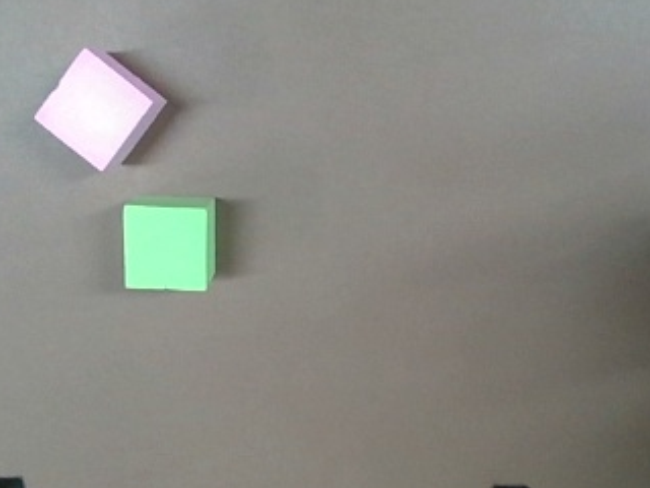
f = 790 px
**Teleop here, how wide is the green cube so I can set the jaws?**
6.3cm

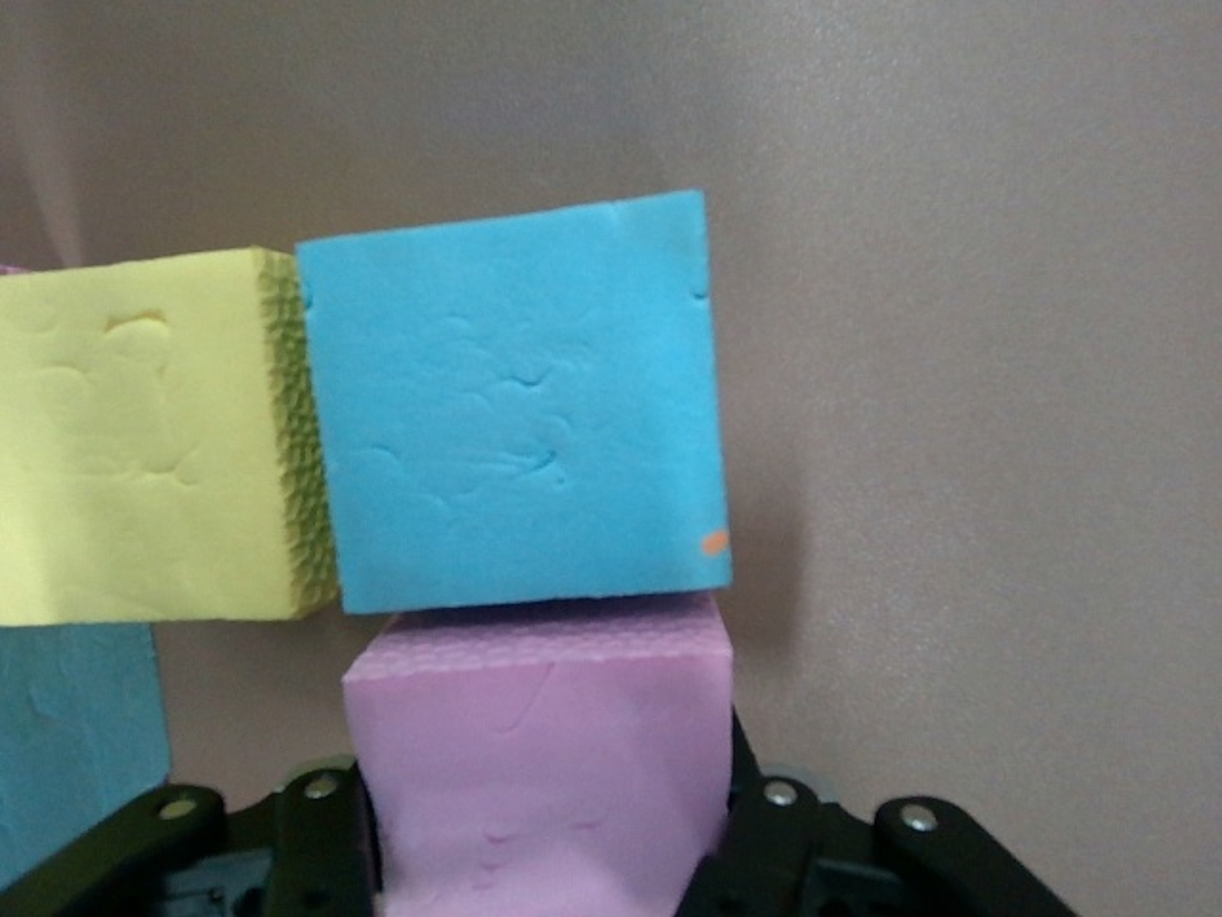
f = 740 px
**Teleop here, how wide is the blue block at (x=516, y=373) so I can set the jaws?**
5.9cm

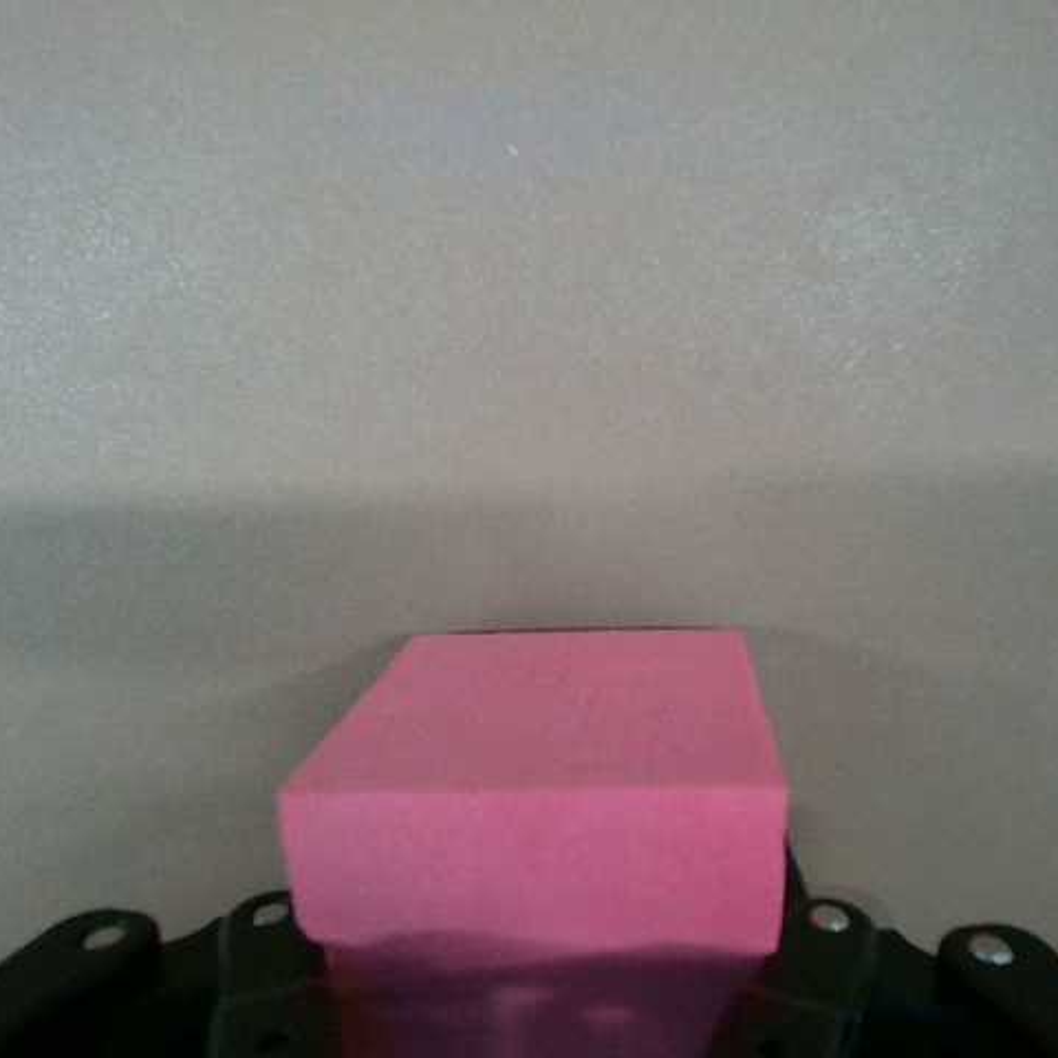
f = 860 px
**Teleop here, how wide is the bright pink block so I can set the jaws?**
5.8cm

